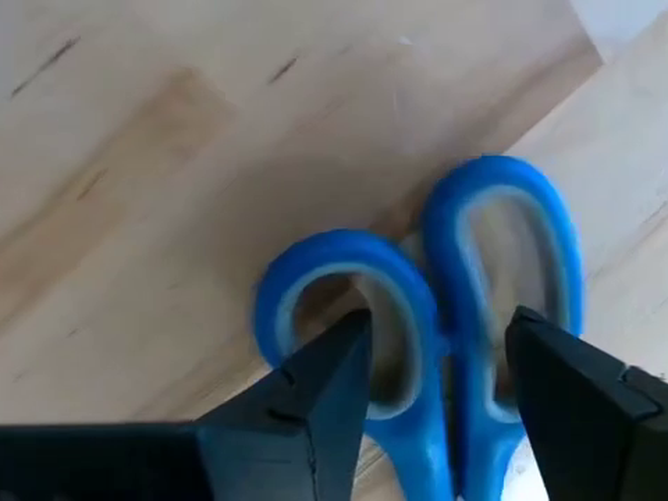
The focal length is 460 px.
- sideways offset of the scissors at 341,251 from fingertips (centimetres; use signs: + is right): -2
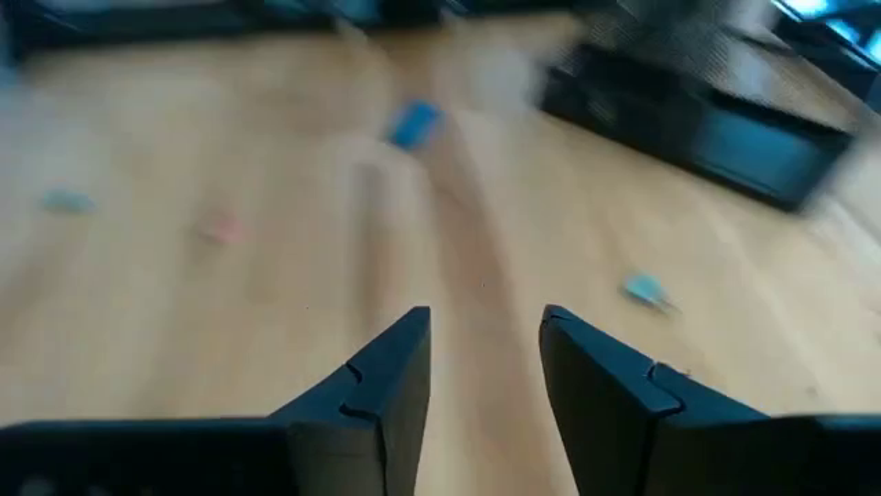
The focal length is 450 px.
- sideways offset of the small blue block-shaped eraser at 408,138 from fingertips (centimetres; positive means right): -4
